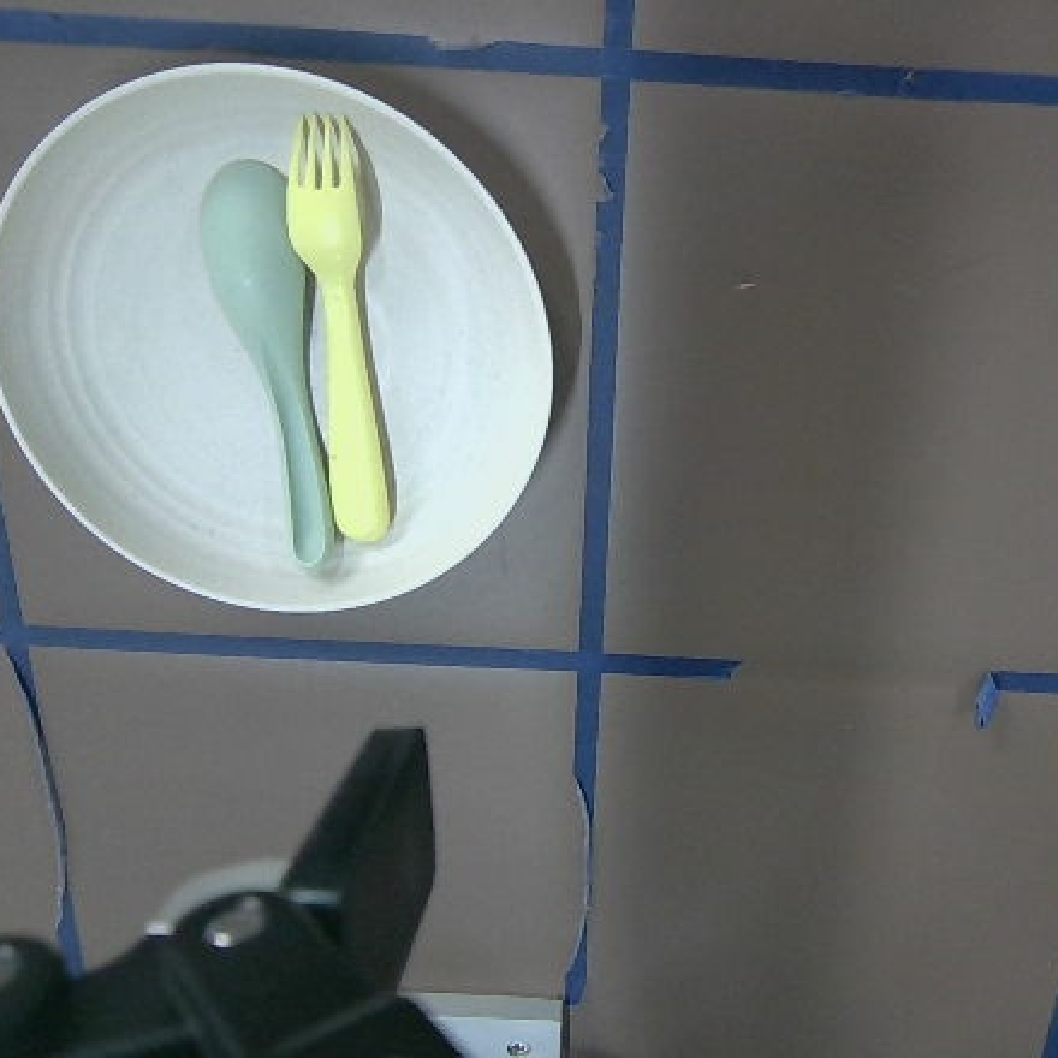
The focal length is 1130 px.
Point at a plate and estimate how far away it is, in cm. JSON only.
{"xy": [131, 395], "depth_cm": 42.0}
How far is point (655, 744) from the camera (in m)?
0.490
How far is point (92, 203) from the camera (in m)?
0.387
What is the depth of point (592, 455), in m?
0.440
